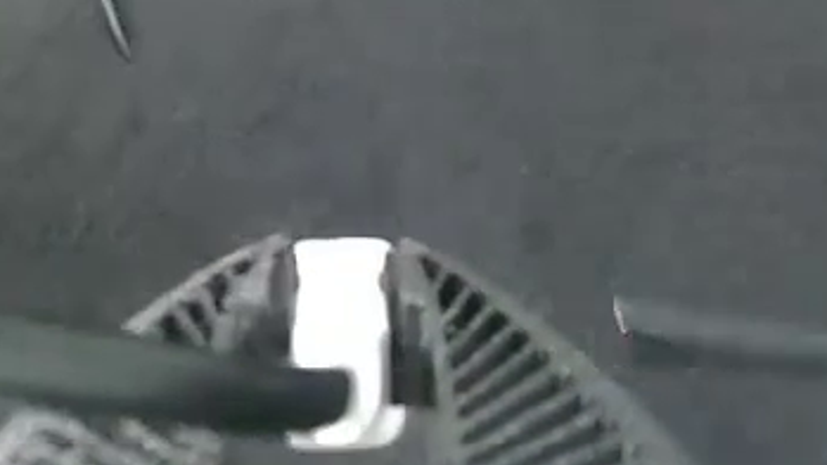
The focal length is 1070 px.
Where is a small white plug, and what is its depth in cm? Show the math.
Location: (347, 342)
Endpoints: (290, 344), (389, 344)
Size in pixels = 389 - 290 = 99 px
Real size ≈ 1.0 cm
Distance = focal length · real size / size in pixels = 1070 · 1.0 / 99 = 10.8 cm
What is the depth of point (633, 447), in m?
0.089
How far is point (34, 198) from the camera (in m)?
0.230
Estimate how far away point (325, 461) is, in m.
0.199
